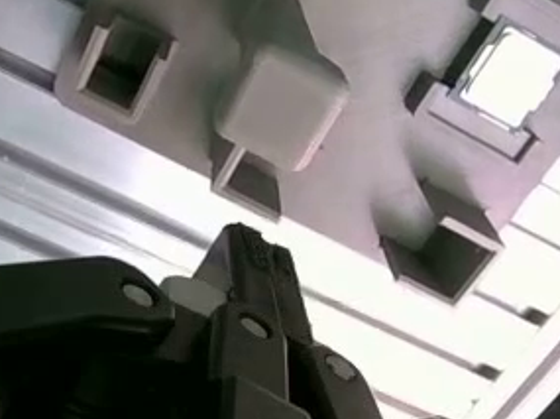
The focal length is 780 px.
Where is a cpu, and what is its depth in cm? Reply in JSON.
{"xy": [519, 73], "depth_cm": 32.1}
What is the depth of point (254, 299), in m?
0.137
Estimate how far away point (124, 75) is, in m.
0.330
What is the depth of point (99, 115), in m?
0.352
